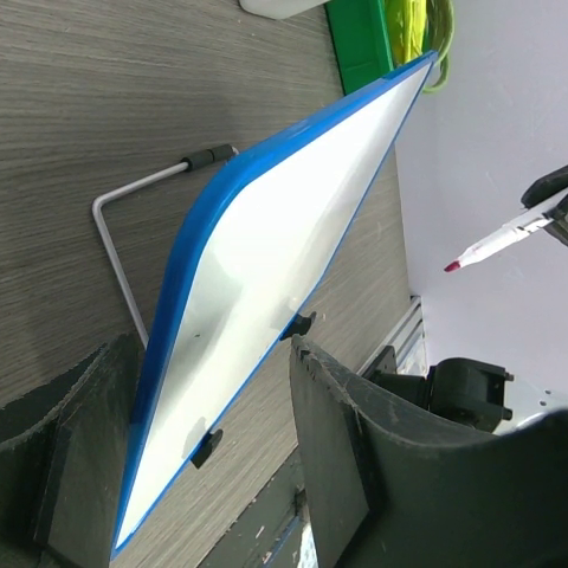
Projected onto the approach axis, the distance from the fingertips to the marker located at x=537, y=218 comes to 0.08 m.
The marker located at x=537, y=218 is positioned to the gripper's right.
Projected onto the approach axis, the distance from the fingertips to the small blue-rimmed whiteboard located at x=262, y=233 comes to 0.02 m.
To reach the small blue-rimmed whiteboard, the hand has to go right.
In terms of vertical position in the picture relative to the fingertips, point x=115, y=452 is further down.
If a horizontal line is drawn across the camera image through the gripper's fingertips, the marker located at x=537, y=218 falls above it.
